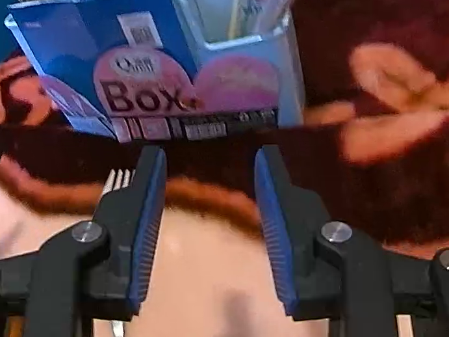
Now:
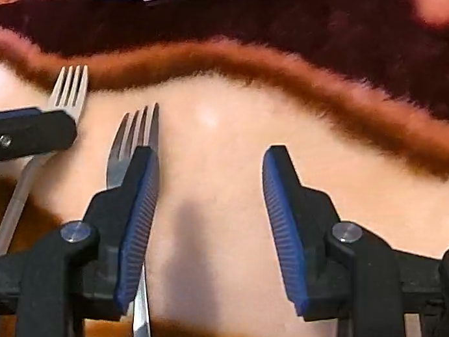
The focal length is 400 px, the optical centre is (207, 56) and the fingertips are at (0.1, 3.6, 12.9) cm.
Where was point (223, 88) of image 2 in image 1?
[183, 219]
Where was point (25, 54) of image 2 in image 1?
[15, 177]
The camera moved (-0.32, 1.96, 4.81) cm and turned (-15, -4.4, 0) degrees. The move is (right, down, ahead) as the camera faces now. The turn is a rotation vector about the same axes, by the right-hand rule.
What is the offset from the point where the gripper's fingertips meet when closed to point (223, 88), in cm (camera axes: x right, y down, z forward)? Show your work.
Match in image 1: (183, 219)
Lens distortion: too large to triangulate
Depth by eye: about 17.6 cm
Right of the camera = (x - centre x) * depth / focal length = (223 - 207) * 17.6 / 400 = 0.7 cm
Down from the camera = (y - centre y) * depth / focal length = (88 - 56) * 17.6 / 400 = 1.4 cm
From the fingertips = (right, down, depth) - fingertips = (0.7, 1.4, 17.6) - (0.1, 3.6, 12.9) = (0.6, -2.2, 4.7) cm
Would closing now pinch that exact spot? no
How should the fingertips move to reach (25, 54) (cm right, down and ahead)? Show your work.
Match in image 1: (15, 177)
Lens distortion: too large to triangulate
Depth by eye: about 24.9 cm
Right of the camera: about -12.3 cm
Down from the camera: about -0.1 cm
From the fingertips = (right, down, depth) - fingertips = (-12.3, -0.1, 24.9) - (0.1, 3.6, 12.9) = (-12.4, -3.7, 12.0) cm
Would closing now pinch that exact spot? no
